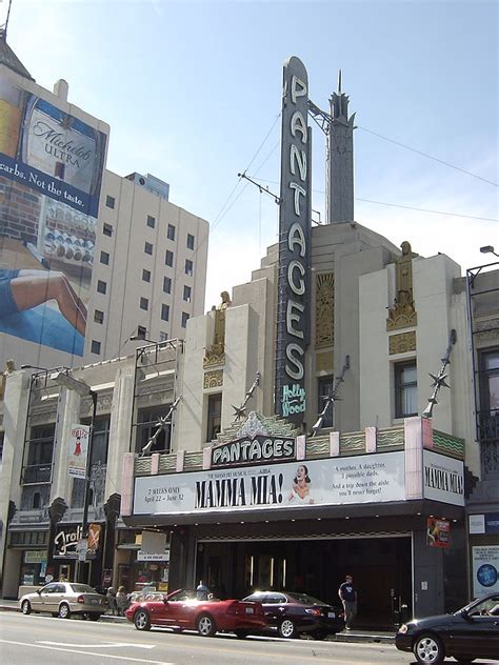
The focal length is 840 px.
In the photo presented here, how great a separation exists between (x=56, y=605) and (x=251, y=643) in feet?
38.6

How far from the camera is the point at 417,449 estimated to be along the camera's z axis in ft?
80.7

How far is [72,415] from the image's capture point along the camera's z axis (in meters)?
42.0

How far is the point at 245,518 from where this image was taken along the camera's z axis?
28.5 metres

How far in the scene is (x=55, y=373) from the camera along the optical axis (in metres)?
44.9

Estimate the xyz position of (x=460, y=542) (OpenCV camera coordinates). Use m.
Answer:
(6.61, 6.57, 26.30)

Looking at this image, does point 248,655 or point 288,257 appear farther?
point 288,257

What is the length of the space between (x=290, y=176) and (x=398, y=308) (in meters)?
7.28

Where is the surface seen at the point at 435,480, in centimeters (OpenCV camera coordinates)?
(554, 441, 2506)

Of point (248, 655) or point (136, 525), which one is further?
point (136, 525)

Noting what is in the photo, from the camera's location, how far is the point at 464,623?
613 inches

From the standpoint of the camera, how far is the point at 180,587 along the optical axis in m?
32.2

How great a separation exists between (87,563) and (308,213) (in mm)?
18647

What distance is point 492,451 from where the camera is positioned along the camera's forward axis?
2686cm

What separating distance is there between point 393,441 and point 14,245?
5051cm

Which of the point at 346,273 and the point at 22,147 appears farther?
the point at 22,147

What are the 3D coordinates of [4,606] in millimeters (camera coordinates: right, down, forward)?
(-10249, 11484, 35188)

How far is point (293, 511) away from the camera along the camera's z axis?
1073 inches

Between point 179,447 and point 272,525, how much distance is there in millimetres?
7151

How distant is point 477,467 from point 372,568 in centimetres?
741

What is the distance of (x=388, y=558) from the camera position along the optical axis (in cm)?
3139

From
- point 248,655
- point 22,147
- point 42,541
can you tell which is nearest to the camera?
point 248,655

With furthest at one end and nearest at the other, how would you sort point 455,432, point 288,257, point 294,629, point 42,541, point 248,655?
1. point 42,541
2. point 288,257
3. point 455,432
4. point 294,629
5. point 248,655
